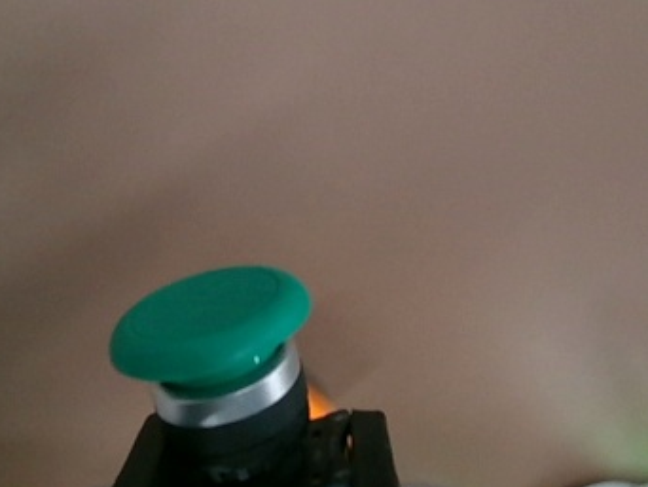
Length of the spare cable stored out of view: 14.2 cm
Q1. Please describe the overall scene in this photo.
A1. A push button with a broad, rounded green cap and a silver collar stands on a black base in the lower left part of the view. A small orange patch is visible just behind it. The background is a plain, blurry, brownish surface with soft shading.

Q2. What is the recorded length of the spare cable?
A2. The recorded length of the spare cable is 14.2 cm.

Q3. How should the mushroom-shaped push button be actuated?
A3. Press the cap along its axis.

Q4. Work out how far the green-capped button near (211, 323) is from the camera's viewpoint. (Unit: centimeters)
A4. Roughly 14 cm

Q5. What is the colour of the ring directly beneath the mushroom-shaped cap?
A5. The ring is silver.

Q6. What is the depth value of point (298, 54)? (Unit: centimeters)
A6. Roughly 45 cm

